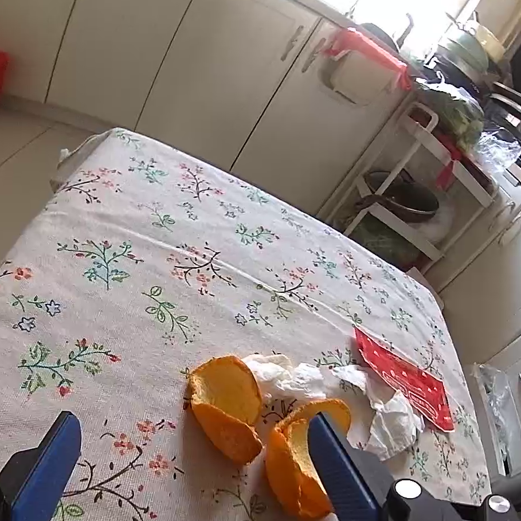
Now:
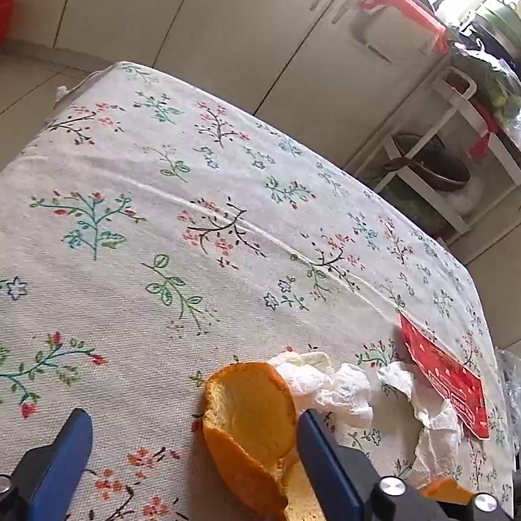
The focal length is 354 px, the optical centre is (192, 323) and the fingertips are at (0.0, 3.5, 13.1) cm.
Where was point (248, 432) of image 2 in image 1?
[223, 403]
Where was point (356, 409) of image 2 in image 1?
[311, 394]
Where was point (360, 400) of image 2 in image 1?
[314, 387]
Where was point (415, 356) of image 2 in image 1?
[369, 360]
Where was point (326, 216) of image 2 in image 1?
[289, 253]
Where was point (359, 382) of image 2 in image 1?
[313, 374]
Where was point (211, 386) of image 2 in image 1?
[195, 377]
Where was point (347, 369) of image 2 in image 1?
[304, 366]
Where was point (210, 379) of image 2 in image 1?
[194, 372]
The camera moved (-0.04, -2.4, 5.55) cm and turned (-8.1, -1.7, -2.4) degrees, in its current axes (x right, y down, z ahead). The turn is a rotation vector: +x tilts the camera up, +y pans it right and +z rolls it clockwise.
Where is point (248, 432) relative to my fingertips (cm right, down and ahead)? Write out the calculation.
Same point in image 1: (223, 403)
Lens distortion: small
With the camera's turn undone = (223, 403) rotated by (8.1, 1.7, 2.4) degrees = (231, 353)
Shift in y = 353 - 432 = -79 px
Pixels from centre = 353 - 323 = 30 px
Depth = (focal length * move down - pixels from centre * move ahead) / shift = (354 * (-2.4) - 30 * 5.55) / (-79) = (-849.6 - 166.5) / (-79) = -1016.1 / (-79) = 12.9 cm
Right of the camera = (x - centre x) * depth / focal length = (248 - 192) * 12.9 / 354 = 2.0 cm
Down from the camera = (y - centre y) * depth / focal length = (432 - 323) * 12.9 / 354 = 4.0 cm
Offset = (right, down, depth) - fingertips = (2.0, 4.0, 12.9) - (0.0, 3.5, 13.1) = (2.0, 0.5, -0.2) cm
Would closing now pinch that exact spot? maybe
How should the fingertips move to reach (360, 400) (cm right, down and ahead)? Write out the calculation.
Same point in image 1: (314, 387)
Lens distortion: large, but it mostly cancels out here
With the camera's turn undone = (314, 387) rotated by (8.1, 1.7, 2.4) degrees = (322, 342)
Shift in y = 342 - 400 = -58 px
Pixels from centre = 342 - 323 = 19 px
Depth = (focal length * move down - pixels from centre * move ahead) / shift = (354 * (-2.4) - 19 * 5.55) / (-58) = (-849.6 - 105.45) / (-58) = -955.05 / (-58) = 16.5 cm
Right of the camera ≈ 8.7 cm
Down from the camera ≈ 4.0 cm
Offset = (right, down, depth) - fingertips = (8.7, 4.0, 16.5) - (0.0, 3.5, 13.1) = (8.7, 0.5, 3.4) cm
Would closing now pinch that exact spot? no
